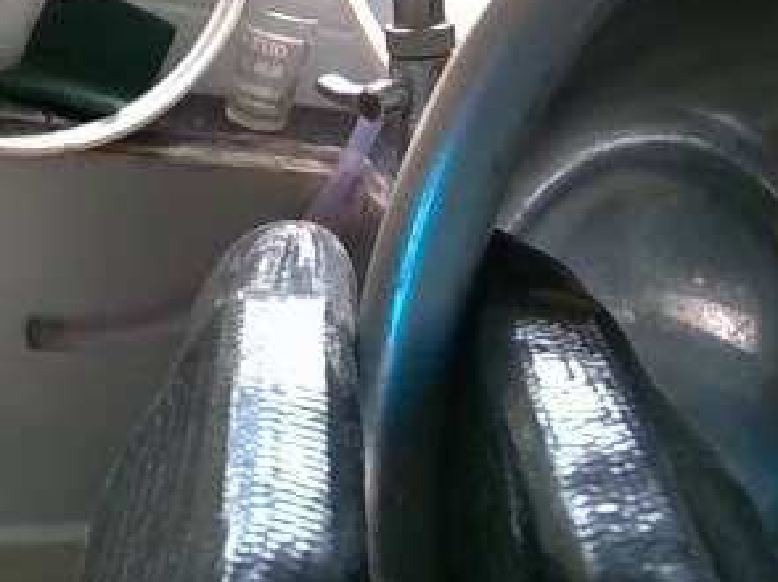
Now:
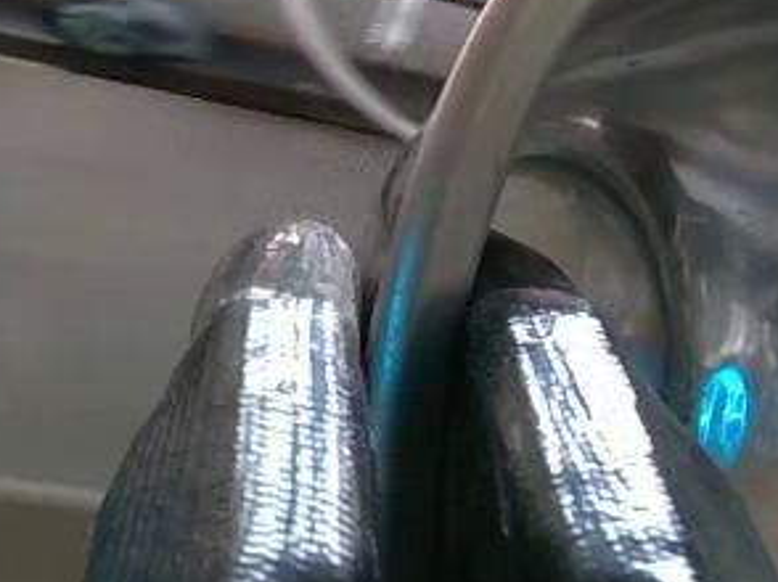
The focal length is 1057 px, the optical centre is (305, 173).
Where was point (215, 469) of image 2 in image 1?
on the gripper
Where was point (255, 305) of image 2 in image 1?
on the gripper
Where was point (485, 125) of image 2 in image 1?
moved
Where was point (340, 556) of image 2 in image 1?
on the gripper
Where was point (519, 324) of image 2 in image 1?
on the gripper
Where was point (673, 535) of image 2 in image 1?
on the gripper
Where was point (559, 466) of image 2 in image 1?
on the gripper
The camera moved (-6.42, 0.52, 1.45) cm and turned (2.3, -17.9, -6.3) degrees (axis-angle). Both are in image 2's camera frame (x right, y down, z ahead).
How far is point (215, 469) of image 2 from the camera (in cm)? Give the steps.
In image 1: it moves with the camera, so can't triangulate
Depth by eye ≈ 6.1 cm
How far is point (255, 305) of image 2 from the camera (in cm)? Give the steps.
In image 1: it moves with the camera, so can't triangulate
Depth by eye ≈ 7.5 cm
